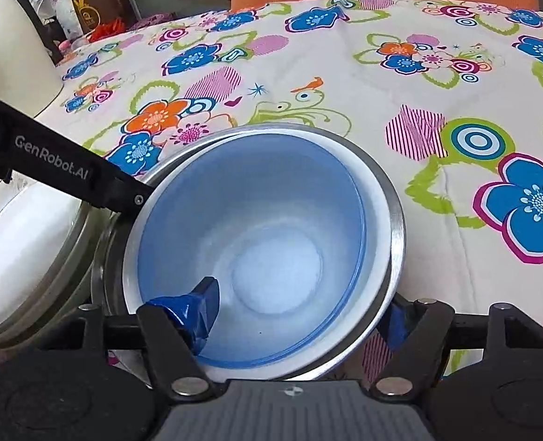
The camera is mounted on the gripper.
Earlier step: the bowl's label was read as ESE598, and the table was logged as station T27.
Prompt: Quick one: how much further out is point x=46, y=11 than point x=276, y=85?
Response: 1289mm

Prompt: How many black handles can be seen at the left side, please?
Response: One black handle

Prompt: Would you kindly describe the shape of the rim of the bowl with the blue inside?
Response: The rim of the bowl is round.

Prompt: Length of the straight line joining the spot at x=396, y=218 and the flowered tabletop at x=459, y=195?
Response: 94mm

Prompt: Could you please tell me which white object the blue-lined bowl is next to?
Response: The blue-lined bowl is next to a white dish at the left edge.

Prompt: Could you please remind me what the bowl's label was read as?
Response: ESE598

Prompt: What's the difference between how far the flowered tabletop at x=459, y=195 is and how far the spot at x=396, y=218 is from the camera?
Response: 65mm

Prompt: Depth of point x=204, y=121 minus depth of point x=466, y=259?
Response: 131mm

